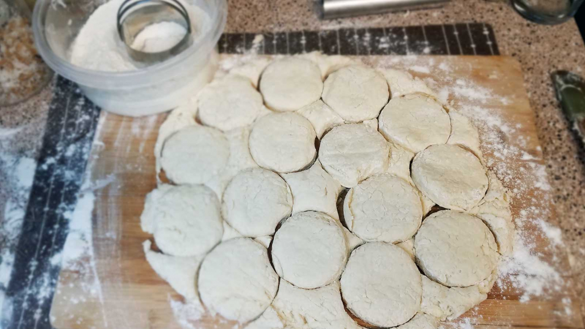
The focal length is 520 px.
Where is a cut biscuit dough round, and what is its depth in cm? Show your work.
Location: (455, 249)
Edge pixels: (416, 233), (496, 266)
Span in pixels = sqrt((496 - 416)^2 + (266 - 233)^2) = 87 px
Real span: about 6.7 cm
Depth = focal length * real span / span in pixels = 520 * 6.7 / 87 = 40.0 cm
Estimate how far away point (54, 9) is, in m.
0.452
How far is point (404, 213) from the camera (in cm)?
40.8
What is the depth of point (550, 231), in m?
0.415
